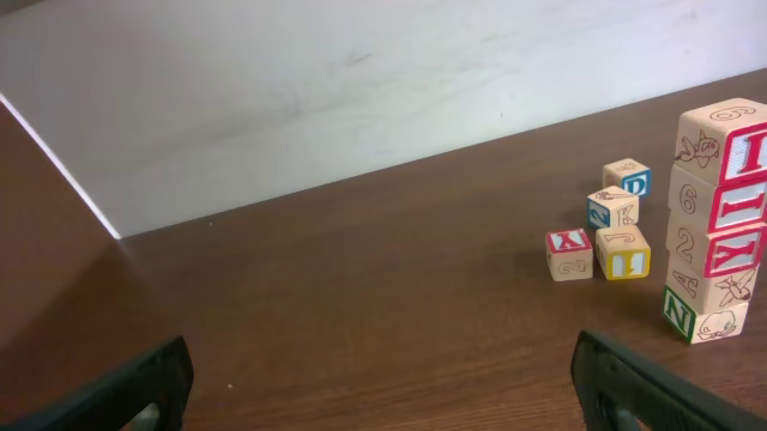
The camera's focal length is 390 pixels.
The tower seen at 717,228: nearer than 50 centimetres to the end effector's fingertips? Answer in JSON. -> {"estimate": true}
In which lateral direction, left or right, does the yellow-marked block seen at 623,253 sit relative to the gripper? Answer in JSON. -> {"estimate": "right"}
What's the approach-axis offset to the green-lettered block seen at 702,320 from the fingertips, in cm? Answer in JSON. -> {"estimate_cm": 11}
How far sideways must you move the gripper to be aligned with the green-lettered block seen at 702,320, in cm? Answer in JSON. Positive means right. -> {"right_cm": 20}
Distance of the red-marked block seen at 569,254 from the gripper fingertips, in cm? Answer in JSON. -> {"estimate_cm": 26}
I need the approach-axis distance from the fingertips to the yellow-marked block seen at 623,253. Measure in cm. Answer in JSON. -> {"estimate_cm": 18}
